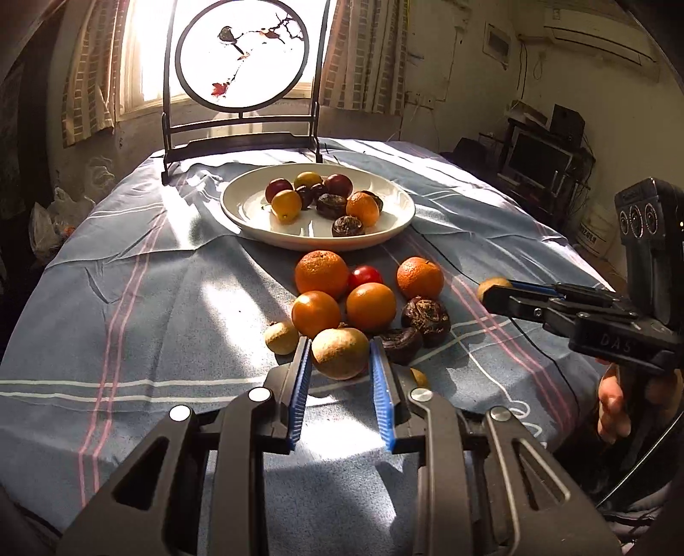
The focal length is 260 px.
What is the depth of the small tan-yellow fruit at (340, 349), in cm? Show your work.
Actual span ~ 2.6 cm
Edges: (339, 327), (342, 380)
Span in the image = sqrt((342 - 339)**2 + (380 - 327)**2) = 53 px
Depth = focal length * actual span / span in the image = 260 * 2.6 / 53 = 12.8 cm
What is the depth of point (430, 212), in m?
0.394
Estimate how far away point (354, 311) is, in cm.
18.9
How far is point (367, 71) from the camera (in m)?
0.902
